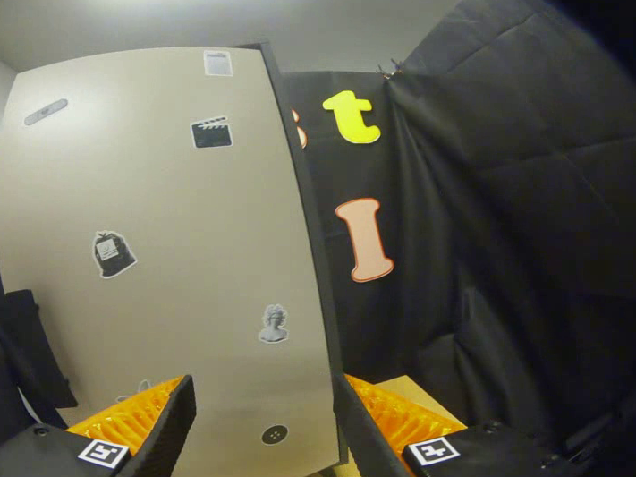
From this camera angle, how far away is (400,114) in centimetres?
103.2

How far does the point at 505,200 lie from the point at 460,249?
0.296m

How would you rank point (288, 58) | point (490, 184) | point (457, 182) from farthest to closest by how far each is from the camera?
1. point (288, 58)
2. point (457, 182)
3. point (490, 184)

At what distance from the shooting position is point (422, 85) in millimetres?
853

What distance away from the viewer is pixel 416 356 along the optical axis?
3.151ft

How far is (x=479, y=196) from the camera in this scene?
0.763 metres

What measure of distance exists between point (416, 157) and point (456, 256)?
0.427 meters

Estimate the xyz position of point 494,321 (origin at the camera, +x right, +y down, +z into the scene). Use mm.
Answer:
(600, 286, 782)

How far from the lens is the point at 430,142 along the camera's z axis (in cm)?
91.6

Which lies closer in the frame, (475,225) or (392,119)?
(475,225)

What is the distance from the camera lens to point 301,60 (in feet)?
3.272

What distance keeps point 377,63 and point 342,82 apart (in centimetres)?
28.3

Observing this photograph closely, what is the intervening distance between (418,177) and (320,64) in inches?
26.24

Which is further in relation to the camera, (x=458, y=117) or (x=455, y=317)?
(x=455, y=317)

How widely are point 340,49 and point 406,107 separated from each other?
470 mm

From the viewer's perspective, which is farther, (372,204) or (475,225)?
(372,204)

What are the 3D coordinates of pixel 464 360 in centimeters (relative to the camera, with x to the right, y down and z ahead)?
(56.0, 47.4, 85.9)

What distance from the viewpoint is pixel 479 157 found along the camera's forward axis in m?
0.712

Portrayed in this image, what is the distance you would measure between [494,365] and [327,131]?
107.3cm

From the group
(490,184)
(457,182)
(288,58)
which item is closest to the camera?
(490,184)

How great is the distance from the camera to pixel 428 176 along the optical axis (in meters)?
0.970

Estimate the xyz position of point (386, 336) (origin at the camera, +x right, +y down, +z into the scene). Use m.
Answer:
(0.262, 0.392, 0.961)

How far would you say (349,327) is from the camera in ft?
2.990
